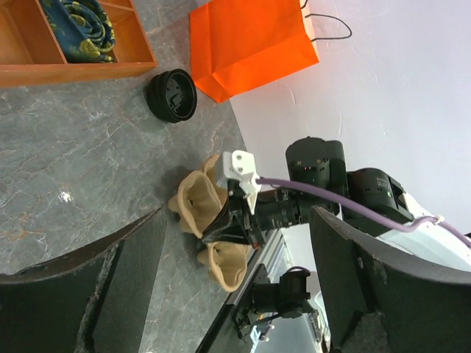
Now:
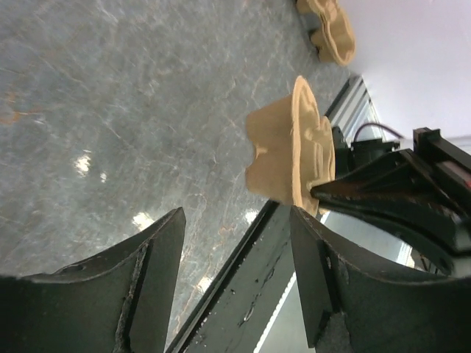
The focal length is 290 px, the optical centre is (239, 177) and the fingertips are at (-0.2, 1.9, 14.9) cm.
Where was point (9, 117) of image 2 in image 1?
[17, 234]
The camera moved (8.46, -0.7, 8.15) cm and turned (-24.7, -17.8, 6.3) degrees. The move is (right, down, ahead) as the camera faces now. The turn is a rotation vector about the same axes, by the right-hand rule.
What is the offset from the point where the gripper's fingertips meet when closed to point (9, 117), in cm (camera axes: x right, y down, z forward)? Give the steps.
Same point in image 1: (17, 234)
Lens distortion: small
Corrected for the turn = (17, 234) rotated by (24.7, 17.8, -6.3) degrees = (136, 123)
Disparity in x = 136 - 9 = 127 px
Pixels from centre = 136 - 239 = -103 px
Depth = (focal length * move right - pixels from centre * move ahead) / disparity = (290 * 8.46 - (-103) * 8.15) / 127 = (2453.4 - (-839.45)) / 127 = 3292.85 / 127 = 25.9 cm
Right of the camera ~ -20.9 cm
Down from the camera ~ -5.5 cm
From the fingertips = (right, down, depth) - fingertips = (-20.9, -5.5, 25.9) - (-0.2, 1.9, 14.9) = (-20.7, -7.4, 11.0) cm
Is that point where the fingertips would close? no
